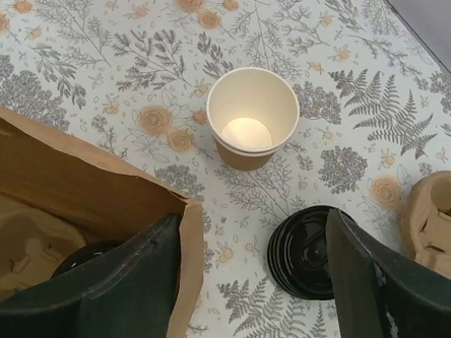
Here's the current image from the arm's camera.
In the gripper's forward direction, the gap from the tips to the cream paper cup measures 0.255m.
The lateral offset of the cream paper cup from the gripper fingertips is 0.006m left.
